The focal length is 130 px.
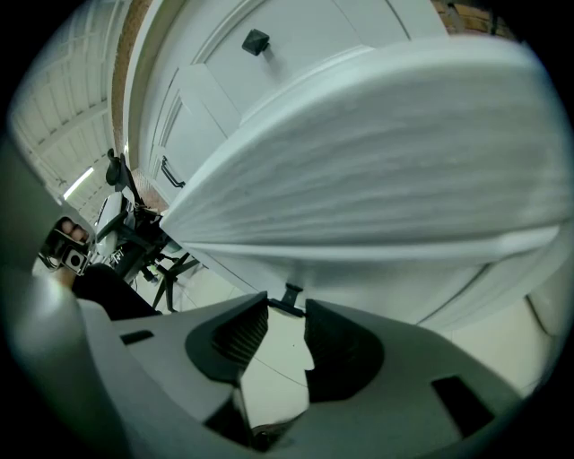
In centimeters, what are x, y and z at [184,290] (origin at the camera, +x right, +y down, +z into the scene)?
(-77.4, 46.4, 82.7)

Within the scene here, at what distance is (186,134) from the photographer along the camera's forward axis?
22.0cm

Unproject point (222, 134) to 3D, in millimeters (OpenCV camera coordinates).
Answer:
(-114, -167, 199)

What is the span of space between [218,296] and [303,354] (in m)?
0.546

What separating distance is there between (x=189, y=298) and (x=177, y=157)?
86.9 centimetres

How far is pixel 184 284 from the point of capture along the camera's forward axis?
0.886m

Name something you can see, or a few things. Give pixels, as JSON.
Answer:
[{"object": "small black knob", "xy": [290, 300]}]

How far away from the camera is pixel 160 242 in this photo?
734 millimetres

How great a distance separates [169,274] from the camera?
2.649 feet

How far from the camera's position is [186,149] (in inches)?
10.08

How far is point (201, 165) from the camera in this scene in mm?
277

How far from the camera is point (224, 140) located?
0.678 feet

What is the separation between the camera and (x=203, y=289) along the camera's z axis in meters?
0.744
